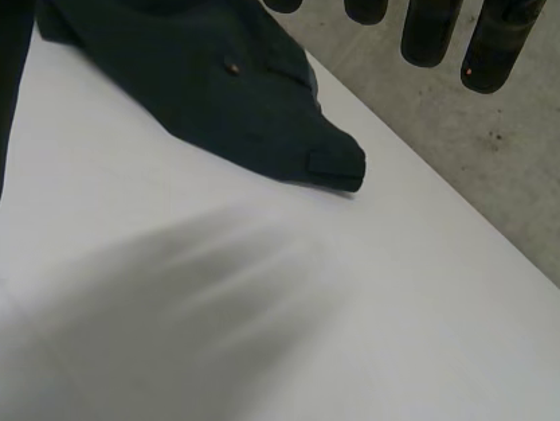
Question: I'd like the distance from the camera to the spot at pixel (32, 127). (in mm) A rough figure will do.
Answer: 276 millimetres

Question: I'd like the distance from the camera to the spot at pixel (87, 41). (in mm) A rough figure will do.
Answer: 347 millimetres

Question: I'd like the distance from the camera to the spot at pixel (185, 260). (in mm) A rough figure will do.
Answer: 269 millimetres

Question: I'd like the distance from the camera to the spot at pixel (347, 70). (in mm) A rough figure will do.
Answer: 684 millimetres

